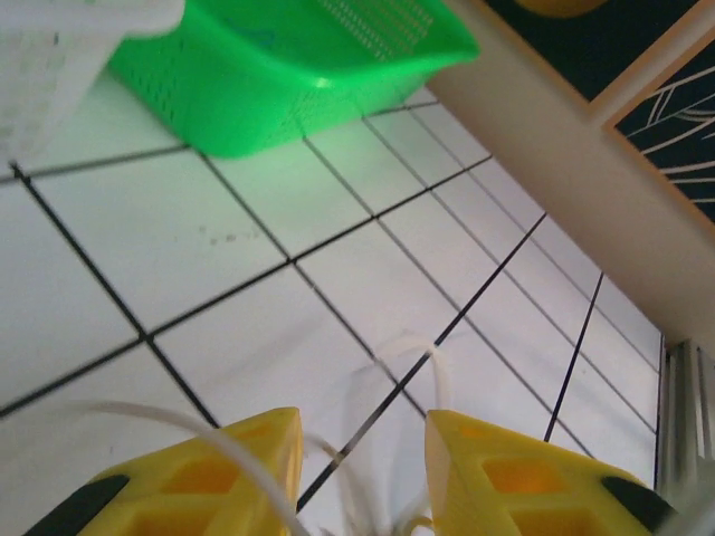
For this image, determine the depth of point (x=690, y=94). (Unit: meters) Estimated at 0.494 m.
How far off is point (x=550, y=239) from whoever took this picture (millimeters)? Estimated at 514 mm.
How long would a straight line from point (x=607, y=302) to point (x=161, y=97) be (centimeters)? 48.6 cm or so.
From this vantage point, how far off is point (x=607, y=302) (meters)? The camera is 0.498 m from point (x=607, y=302).
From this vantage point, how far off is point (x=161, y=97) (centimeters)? Maybe 25.8 cm.
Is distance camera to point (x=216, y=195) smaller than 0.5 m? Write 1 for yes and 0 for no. 1
